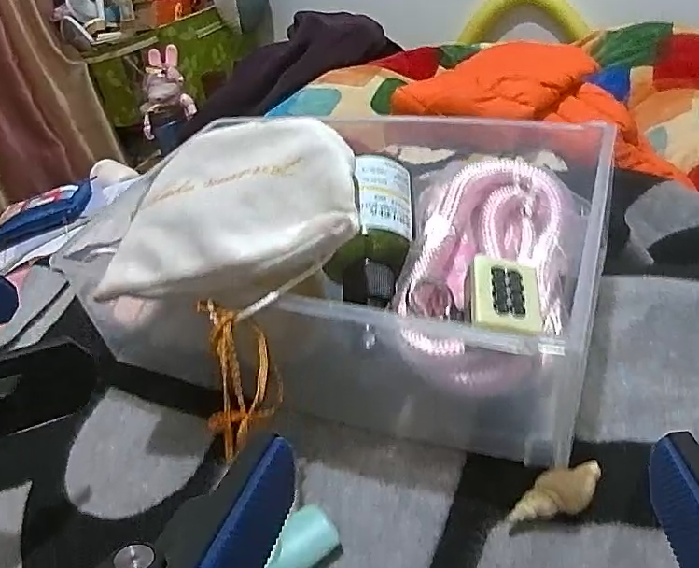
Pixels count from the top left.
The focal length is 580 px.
range to the surface at (93, 19) - 174.3 cm.
the surface at (464, 222) observed depth - 24.1 cm.
straight-line distance the surface at (578, 8) to the surface at (247, 336) - 169.2 cm.
the surface at (578, 8) distance from viewpoint - 150.3 cm.
the surface at (497, 61) z-depth - 54.8 cm.
Euclidean distance the surface at (93, 19) to the surface at (497, 61) - 175.2 cm.
camera range to the surface at (505, 153) - 29.7 cm.
the surface at (400, 261) depth (from camera) - 23.6 cm.
